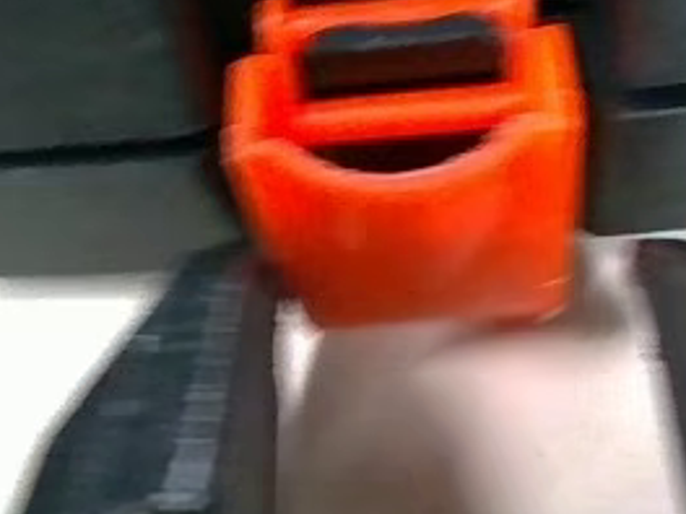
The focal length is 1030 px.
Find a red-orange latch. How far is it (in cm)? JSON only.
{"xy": [398, 203], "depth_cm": 8.2}
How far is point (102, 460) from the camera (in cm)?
6.6
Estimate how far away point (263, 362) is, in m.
0.09
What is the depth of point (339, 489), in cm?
11.1
